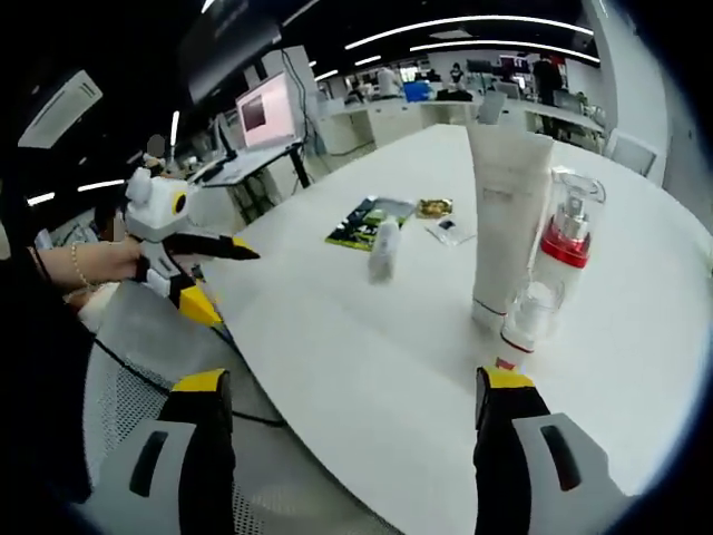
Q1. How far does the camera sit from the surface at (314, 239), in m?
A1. Approx. 0.430 m.

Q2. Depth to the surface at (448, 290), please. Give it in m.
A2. Approx. 0.264 m.

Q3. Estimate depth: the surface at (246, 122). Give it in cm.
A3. Approx. 71.2 cm.

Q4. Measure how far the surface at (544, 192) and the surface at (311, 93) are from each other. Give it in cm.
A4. Approx. 445.0 cm.

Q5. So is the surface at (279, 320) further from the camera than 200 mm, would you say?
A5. Yes.

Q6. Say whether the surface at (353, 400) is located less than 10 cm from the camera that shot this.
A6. No.

